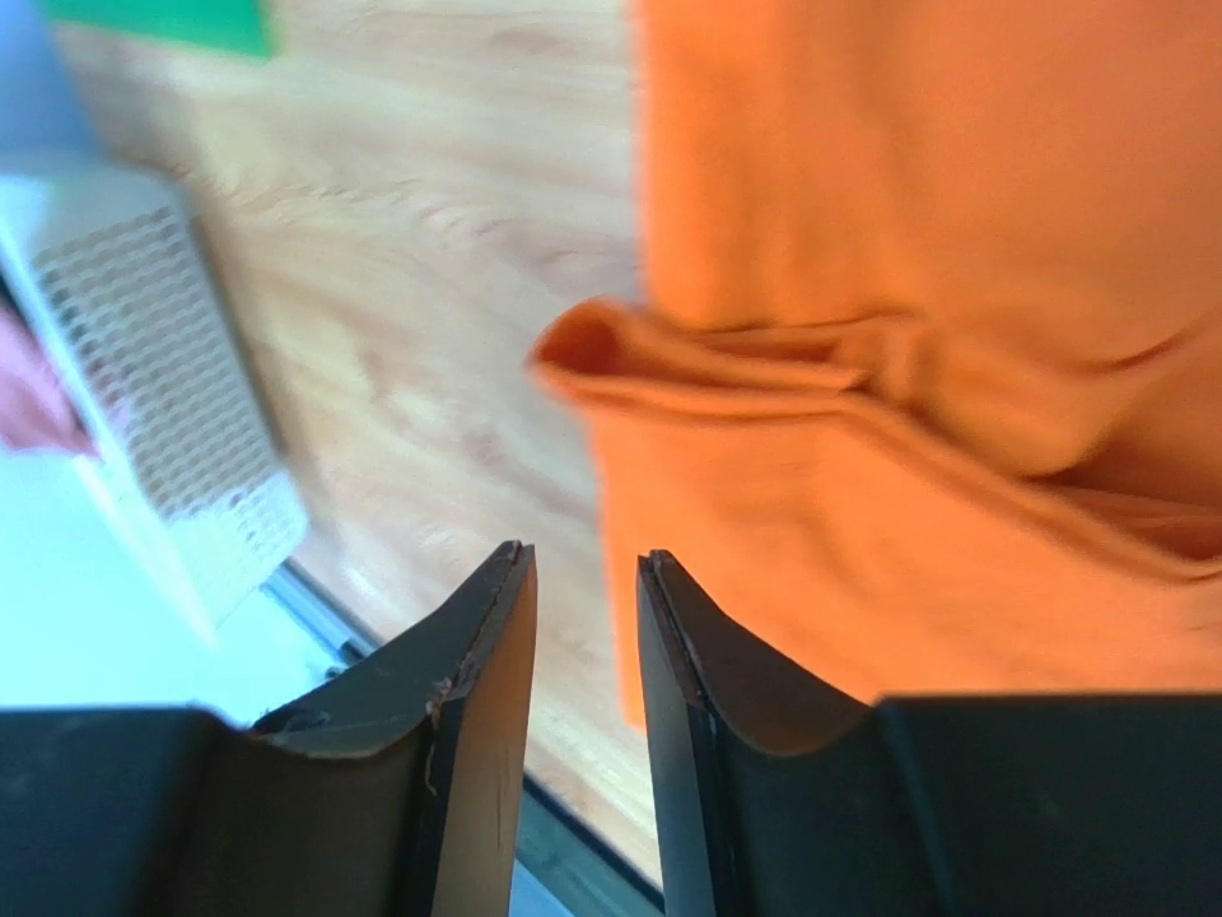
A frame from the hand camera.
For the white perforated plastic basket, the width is 9.8cm.
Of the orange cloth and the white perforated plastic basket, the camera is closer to the orange cloth.
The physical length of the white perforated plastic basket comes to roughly 30.2cm.
